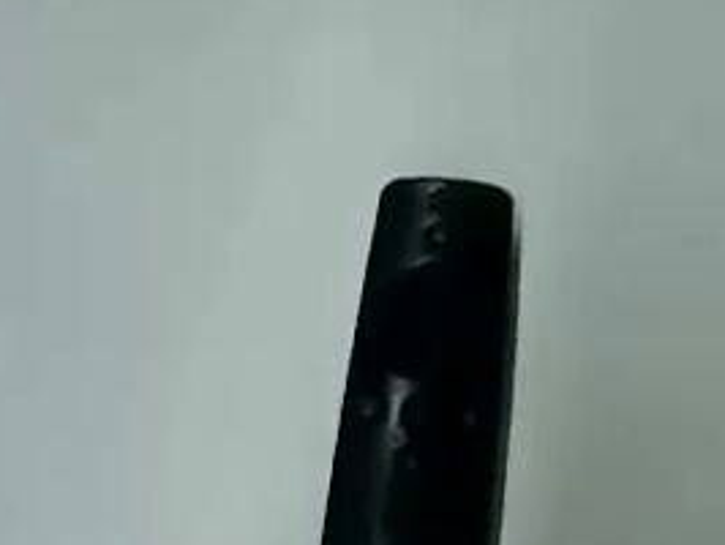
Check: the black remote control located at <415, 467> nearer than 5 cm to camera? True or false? False
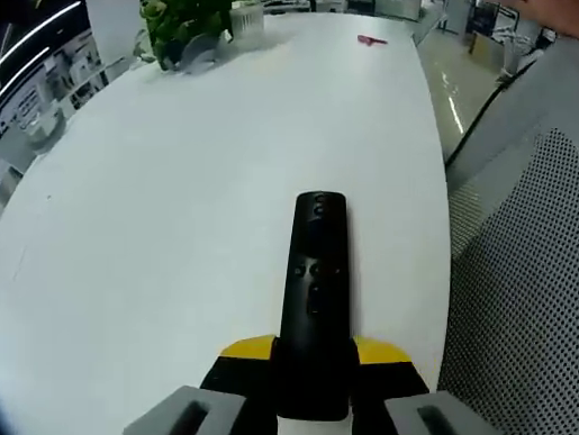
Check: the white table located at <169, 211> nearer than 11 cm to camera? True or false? False
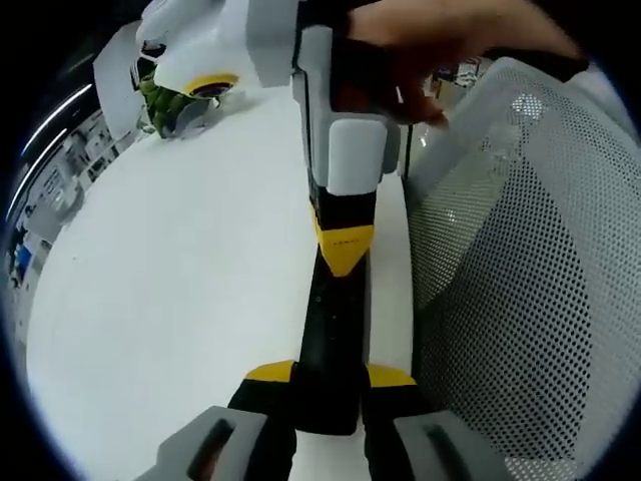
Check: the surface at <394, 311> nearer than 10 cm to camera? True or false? False
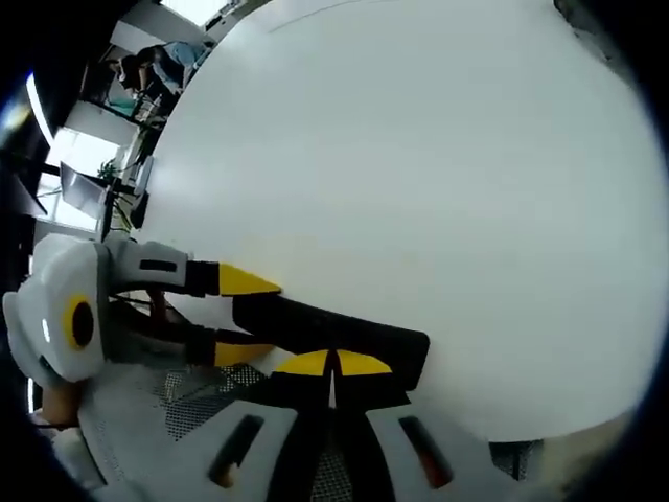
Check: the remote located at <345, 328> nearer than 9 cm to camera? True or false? False
